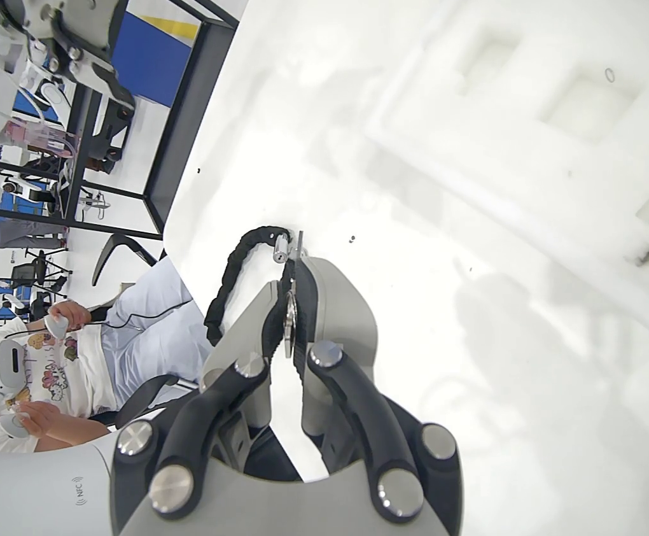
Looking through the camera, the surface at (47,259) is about 378.7 cm away.
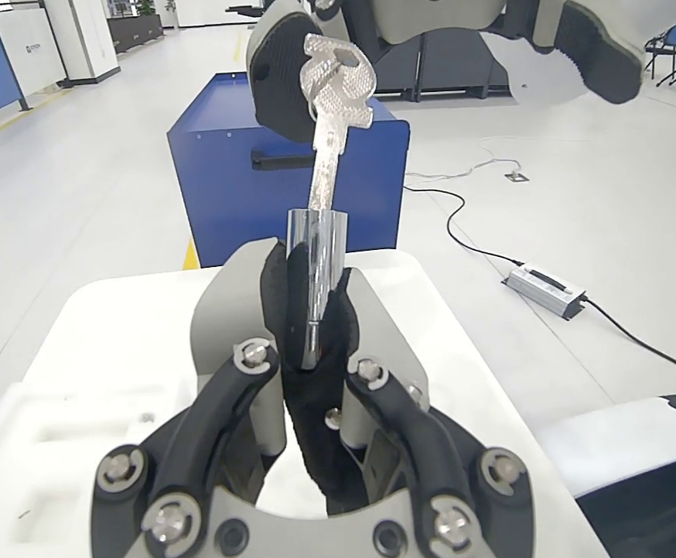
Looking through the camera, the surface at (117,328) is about 52.3 cm away.
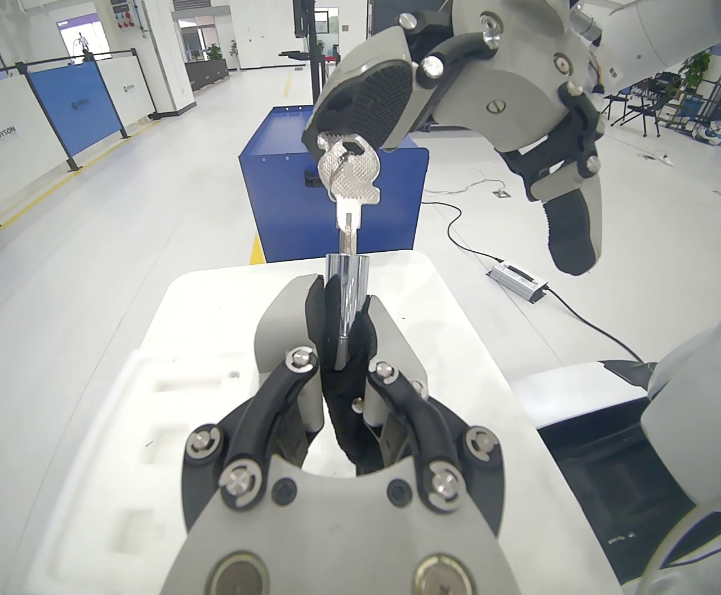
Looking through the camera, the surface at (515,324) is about 127.8 cm away.
